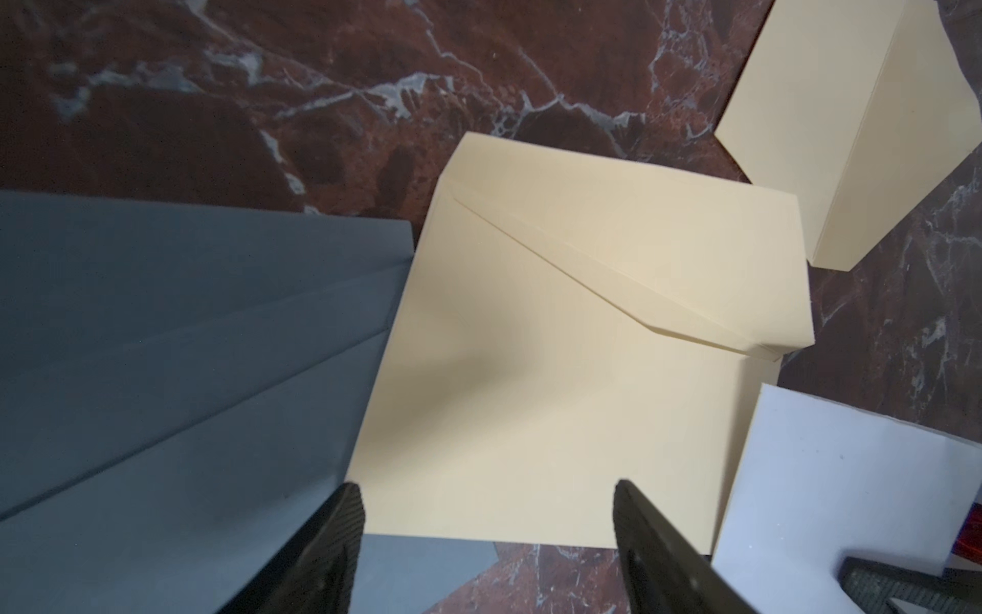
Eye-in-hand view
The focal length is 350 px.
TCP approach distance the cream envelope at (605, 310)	2.6 inches
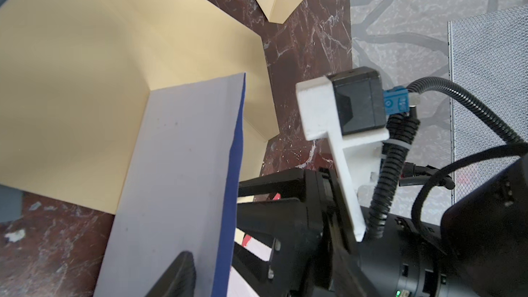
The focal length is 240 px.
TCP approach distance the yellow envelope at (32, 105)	1.7 inches
